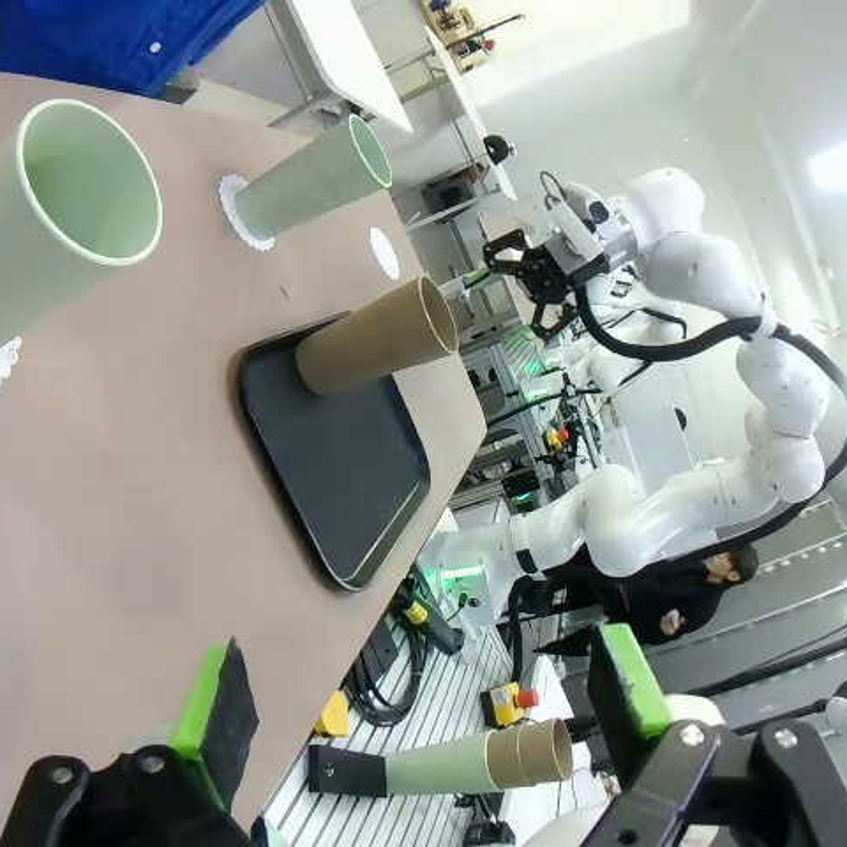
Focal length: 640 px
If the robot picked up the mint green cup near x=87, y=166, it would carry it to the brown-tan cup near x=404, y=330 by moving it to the right in the frame.
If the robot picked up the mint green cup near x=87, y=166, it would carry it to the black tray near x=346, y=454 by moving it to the right in the frame.
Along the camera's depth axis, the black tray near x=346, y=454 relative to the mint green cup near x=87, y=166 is farther.
